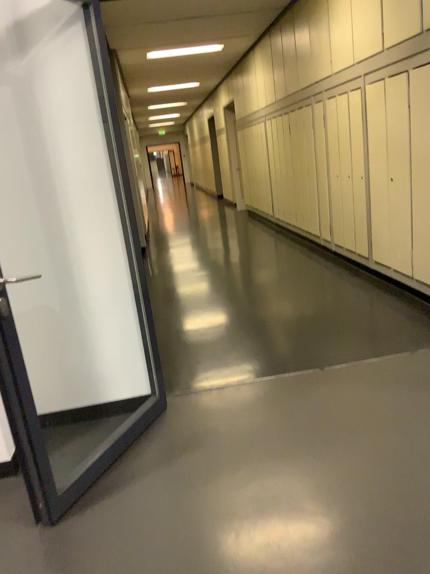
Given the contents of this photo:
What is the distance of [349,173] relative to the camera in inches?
185

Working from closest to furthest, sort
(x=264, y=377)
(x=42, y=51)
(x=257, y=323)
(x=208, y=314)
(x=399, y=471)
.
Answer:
(x=399, y=471), (x=42, y=51), (x=264, y=377), (x=257, y=323), (x=208, y=314)

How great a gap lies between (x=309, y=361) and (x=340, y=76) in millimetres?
2862

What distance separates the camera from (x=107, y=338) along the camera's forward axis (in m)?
2.69

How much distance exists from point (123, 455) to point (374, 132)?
131 inches

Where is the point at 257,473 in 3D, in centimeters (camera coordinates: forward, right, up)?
(214, 19, -83)

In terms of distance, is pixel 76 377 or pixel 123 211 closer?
pixel 123 211

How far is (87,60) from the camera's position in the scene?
2308 mm

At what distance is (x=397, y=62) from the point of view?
143 inches

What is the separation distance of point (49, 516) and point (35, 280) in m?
1.18

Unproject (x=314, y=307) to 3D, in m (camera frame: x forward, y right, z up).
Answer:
(4.14, 0.86, -0.18)

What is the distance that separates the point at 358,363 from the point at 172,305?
221cm

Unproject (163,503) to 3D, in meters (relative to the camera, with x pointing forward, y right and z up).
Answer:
(2.03, -0.22, -0.91)

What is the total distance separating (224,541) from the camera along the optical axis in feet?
5.88

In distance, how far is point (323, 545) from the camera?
5.64 feet

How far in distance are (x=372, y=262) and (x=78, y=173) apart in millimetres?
3120

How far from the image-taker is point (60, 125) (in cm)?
238

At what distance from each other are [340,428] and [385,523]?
0.63m

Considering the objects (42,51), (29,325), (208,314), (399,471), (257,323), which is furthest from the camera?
(208,314)

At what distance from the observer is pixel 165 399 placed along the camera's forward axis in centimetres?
290

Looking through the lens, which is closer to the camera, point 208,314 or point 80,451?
point 80,451

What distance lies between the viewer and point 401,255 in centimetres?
402
